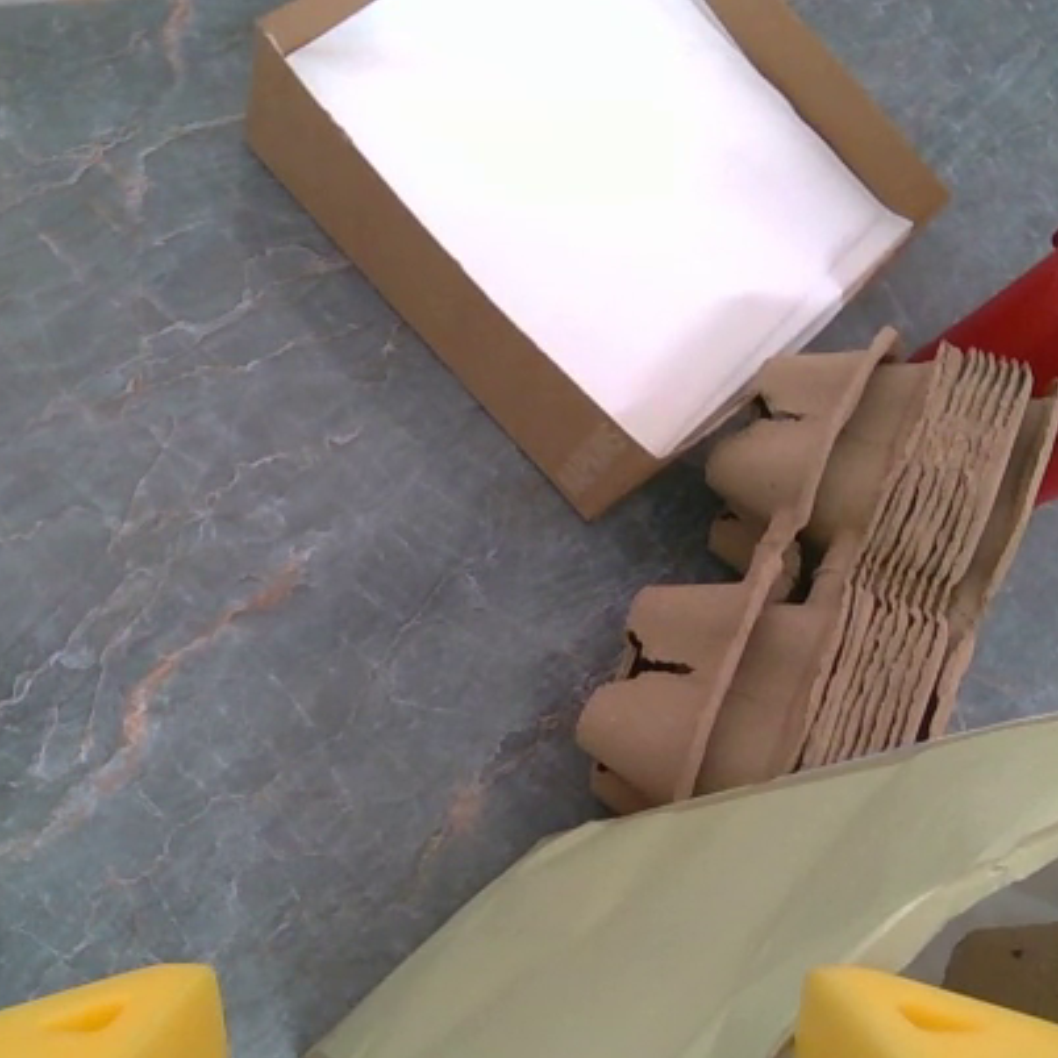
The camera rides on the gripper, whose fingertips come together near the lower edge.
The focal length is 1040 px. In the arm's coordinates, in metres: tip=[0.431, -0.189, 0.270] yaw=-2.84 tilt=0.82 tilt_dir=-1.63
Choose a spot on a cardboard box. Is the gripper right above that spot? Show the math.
Cardboard box: pixel (525, 390)
Going straight down, the gripper lands at: (236, 971)
Error right in the picture ≈ 0.086 m
Error up in the picture ≈ 0.199 m
Picture right, in the arm's axes = (cos(yaw), sin(yaw)) = (cos(-2.84), sin(-2.84)) = (-0.955, -0.297)
Picture up, in the arm's axes = (-sin(yaw), cos(yaw)) = (0.297, -0.955)
Move = error right × picture right + error up × picture up = 0.086 × (-0.955, -0.297) + 0.199 × (0.297, -0.955) = (-0.023, -0.216) m
Goal = tip + move = (0.431, -0.189) + (-0.023, -0.216) = (0.408, -0.405) m
Distance to move = √((-0.023)² + (-0.216)²) = 0.217 m
Lined up (within 0.02 m)? 0.217 ≥ 0.02, so no
